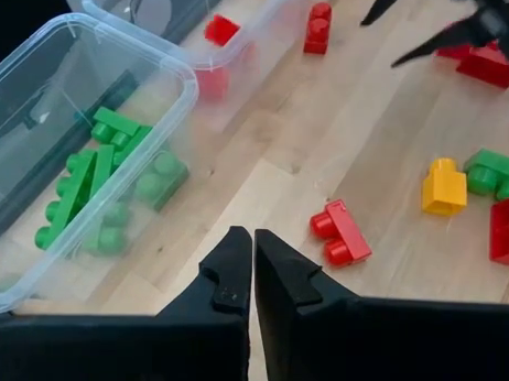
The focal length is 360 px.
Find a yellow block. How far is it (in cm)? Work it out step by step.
Location: (445, 180)
Endpoints: (444, 159), (444, 215)
Span in pixels = 215 - 159 = 56 px
Real span ≈ 5.9 cm
Distance = focal length · real span / span in pixels = 360 · 5.9 / 56 = 37.9 cm
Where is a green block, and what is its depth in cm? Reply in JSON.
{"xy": [499, 174], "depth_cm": 36.5}
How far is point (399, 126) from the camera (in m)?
0.432
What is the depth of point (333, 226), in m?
0.371
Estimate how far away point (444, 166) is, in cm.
37.2
